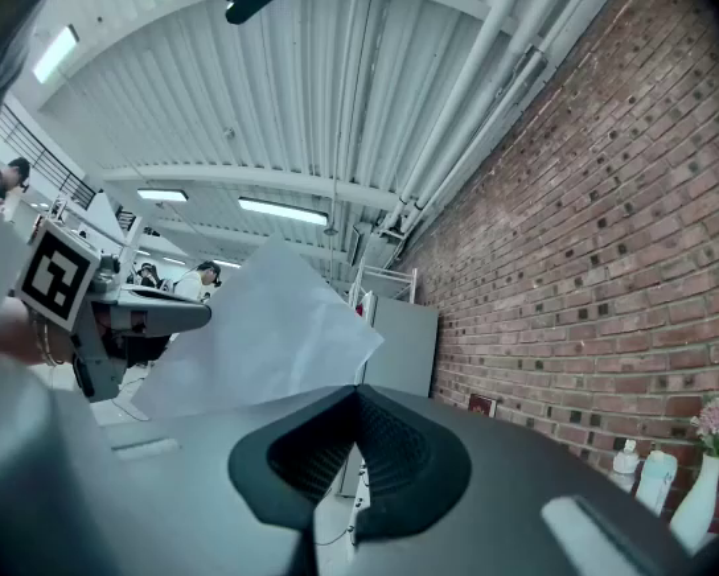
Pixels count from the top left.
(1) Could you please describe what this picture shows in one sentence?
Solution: A wide-angle view from a gripper shows its dark jaws in front of a raised pale sheet, with another gripper device bearing a black-and-white square marker on the left, a brick wall with bottles and a vase of flowers on the right, and a few people in the background under a white corrugated ceiling.
(2) Nearer to camera: the spot at pixel (516, 389), or the spot at pixel (418, 311)?
Solution: spot at pixel (516, 389)
(3) Estimate depth: the spot at pixel (377, 379). (Unit: cm) Number only.
Solution: 125
(4) quick q: the spot at pixel (255, 358) under 9 cm from the cam?
Solution: No
(5) Can you tell if the spot at pixel (243, 181) is closer to the camera than the point seen at (262, 337)?
Solution: No
